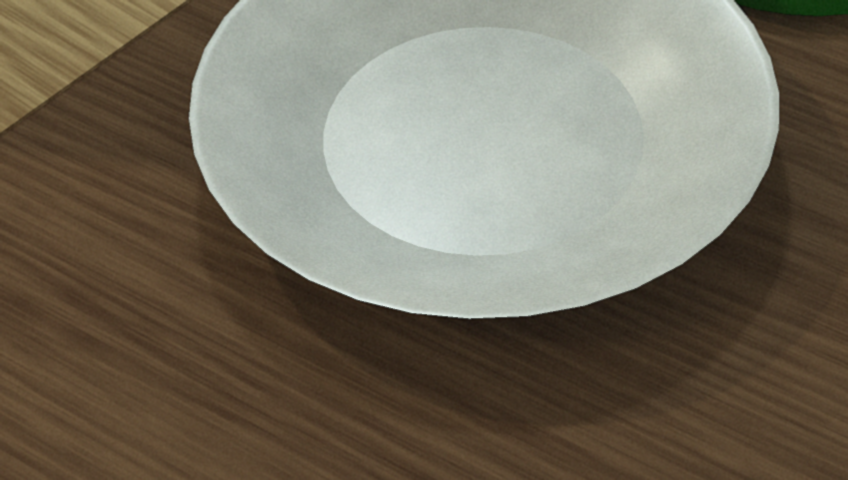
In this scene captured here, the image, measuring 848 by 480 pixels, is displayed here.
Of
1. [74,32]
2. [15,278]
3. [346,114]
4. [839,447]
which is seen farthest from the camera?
[74,32]

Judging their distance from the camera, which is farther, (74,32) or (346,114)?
(74,32)

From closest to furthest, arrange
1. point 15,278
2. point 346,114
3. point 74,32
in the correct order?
point 15,278, point 346,114, point 74,32

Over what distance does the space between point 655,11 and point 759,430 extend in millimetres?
141

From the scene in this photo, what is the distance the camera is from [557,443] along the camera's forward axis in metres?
0.387

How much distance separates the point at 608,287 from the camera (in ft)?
1.281

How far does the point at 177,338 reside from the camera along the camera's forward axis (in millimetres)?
413

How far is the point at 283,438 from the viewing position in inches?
15.40

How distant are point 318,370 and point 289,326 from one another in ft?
0.055

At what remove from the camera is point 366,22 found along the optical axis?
478 mm

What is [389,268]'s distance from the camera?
1.343ft

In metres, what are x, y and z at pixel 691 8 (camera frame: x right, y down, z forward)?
(0.078, -0.068, 0.463)

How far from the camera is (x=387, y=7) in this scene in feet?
1.579

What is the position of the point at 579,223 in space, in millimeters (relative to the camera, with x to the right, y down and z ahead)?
(42, -4, 429)

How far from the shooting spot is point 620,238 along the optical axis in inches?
16.40

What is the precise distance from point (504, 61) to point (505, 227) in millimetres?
66

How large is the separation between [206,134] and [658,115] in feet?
0.419

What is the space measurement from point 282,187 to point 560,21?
107 millimetres

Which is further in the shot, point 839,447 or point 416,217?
point 416,217

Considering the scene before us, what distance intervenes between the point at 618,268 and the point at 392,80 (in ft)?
0.345

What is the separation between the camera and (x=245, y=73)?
1.489ft

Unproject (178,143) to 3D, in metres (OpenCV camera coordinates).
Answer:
(-0.071, -0.028, 0.460)

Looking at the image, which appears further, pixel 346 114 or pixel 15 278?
pixel 346 114
